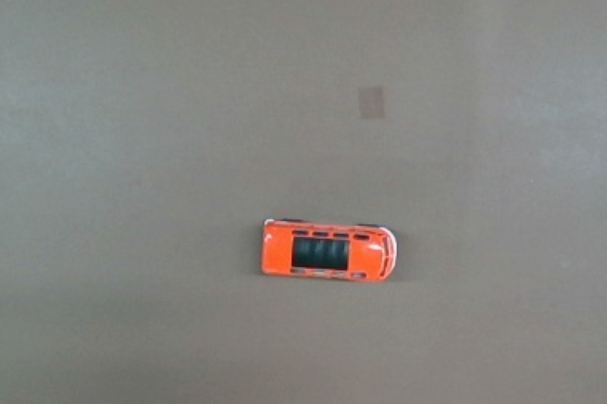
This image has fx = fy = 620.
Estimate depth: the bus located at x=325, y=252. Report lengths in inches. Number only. 21.6
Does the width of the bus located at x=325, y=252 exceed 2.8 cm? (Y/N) Y
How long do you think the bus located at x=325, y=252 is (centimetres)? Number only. 11.7
